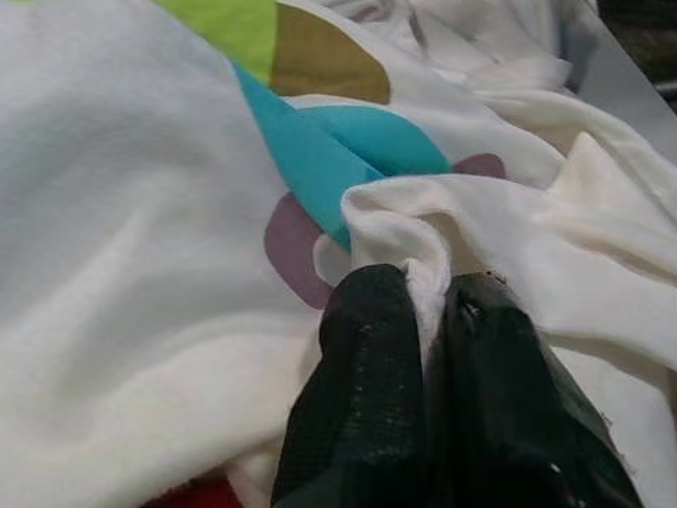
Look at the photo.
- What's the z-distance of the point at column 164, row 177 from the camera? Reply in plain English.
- Roughly 4.2 inches.
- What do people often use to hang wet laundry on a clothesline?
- Clothespins
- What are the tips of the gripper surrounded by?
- Rumpled white cloth
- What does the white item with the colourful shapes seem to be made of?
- It seems to be made of soft fabric.
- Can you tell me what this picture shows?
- A black two-fingered gripper is pinching a fold of white fabric printed with teal, green, brown and purple shapes.
